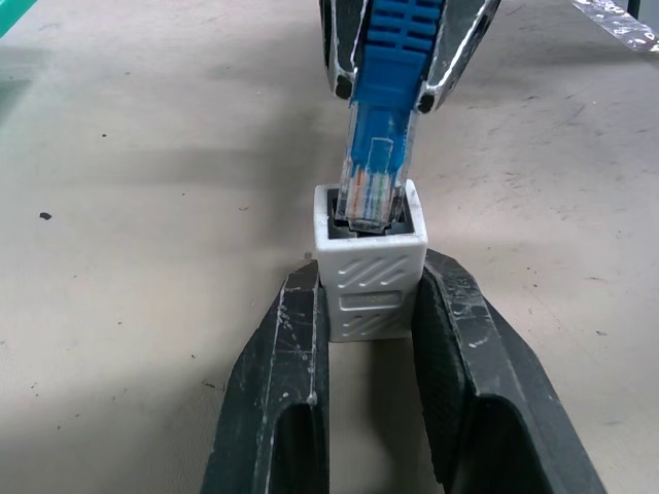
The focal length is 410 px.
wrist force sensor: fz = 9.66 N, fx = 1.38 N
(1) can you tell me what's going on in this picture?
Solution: a gripper at the top holds a blue cable with a clear plug at the opening of a white block, which is held by a second pair of dark gripper fingers over a pale, speckled surface.
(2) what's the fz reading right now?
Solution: 9.66 N
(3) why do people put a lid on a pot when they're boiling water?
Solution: the lid traps heat and steam, so the water boils faster.
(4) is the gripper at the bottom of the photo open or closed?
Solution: closed around the white block
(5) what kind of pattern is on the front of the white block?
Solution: it has raised diagonal ridges above and below a small rounded rectangle.
(6) If I'm looking through this camera, how far away is the spot at pixel (634, 54) (m)?
Solution: 0.171 meters.
